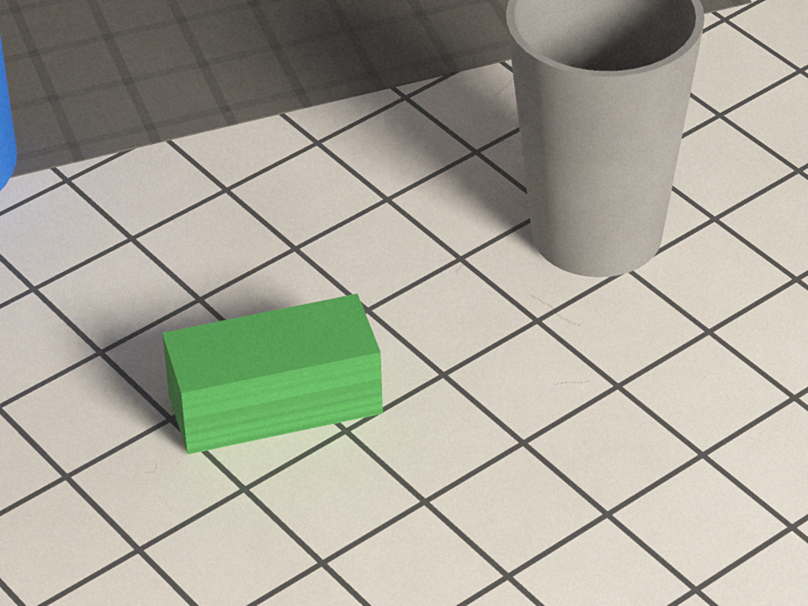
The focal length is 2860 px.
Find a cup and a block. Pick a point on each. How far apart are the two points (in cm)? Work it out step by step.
Cup: at (601, 123), depth: about 102.7 cm
Block: at (273, 373), depth: about 100.9 cm
Difference across the image: about 14.7 cm
Depth difference = 102.7 - 100.9 = 1.8 cm
Total distance = sqrt(difference across the image^2 + depth difference^2) = sqrt(14.7^2 + 1.8^2) = 14.8 cm
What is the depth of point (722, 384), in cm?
104.5
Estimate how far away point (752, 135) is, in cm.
114.9
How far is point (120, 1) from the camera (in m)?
1.22
